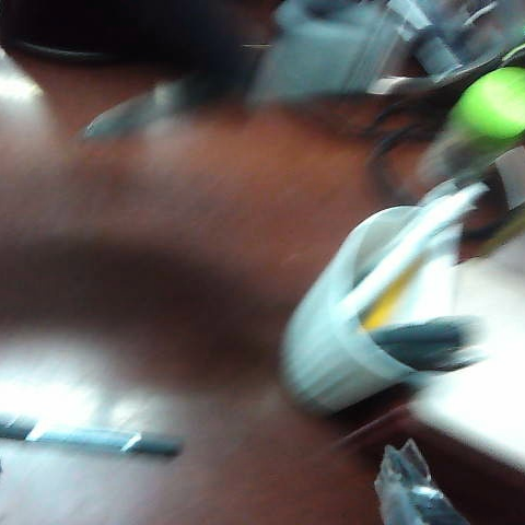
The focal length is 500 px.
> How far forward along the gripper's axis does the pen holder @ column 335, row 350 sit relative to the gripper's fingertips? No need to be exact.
In the gripper's forward direction, the gap from the tips to the pen holder @ column 335, row 350 measures 13 centimetres.
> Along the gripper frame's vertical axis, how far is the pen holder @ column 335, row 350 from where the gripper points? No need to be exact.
In the gripper's frame, the vertical correction needed to align with the pen holder @ column 335, row 350 is 9 centimetres down.
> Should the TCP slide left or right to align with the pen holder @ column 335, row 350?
To reach the pen holder @ column 335, row 350, the hand has to go right.
